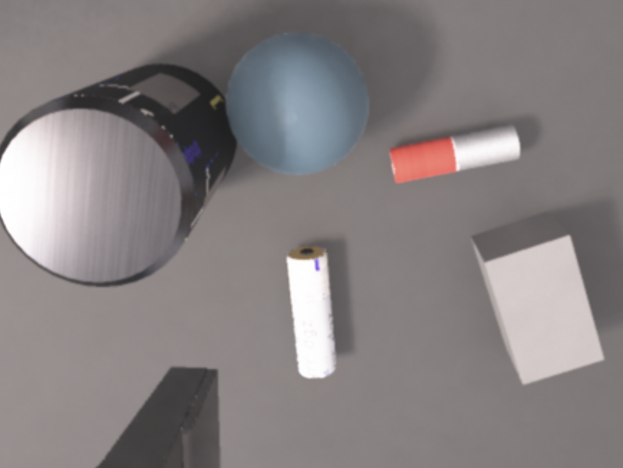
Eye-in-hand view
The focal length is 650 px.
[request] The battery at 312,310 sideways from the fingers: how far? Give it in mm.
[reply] Left: 50 millimeters
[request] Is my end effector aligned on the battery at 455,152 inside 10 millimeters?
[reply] No
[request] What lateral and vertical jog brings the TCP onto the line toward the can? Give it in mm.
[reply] Left: 113 millimeters, up: 9 millimeters
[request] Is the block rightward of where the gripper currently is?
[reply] Yes
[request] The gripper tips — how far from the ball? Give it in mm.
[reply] Roughly 188 millimeters
